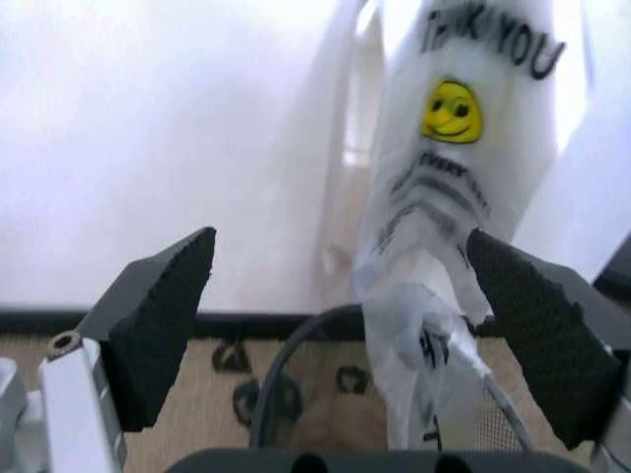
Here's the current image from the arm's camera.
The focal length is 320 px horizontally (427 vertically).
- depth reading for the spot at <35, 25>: 0.317 meters
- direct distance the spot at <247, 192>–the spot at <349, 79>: 0.181 meters
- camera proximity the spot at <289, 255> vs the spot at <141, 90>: the spot at <141, 90>
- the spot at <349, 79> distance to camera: 0.344 meters
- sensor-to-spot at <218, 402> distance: 0.496 meters
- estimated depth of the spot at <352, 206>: 0.358 meters
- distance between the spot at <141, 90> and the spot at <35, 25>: 0.100 meters
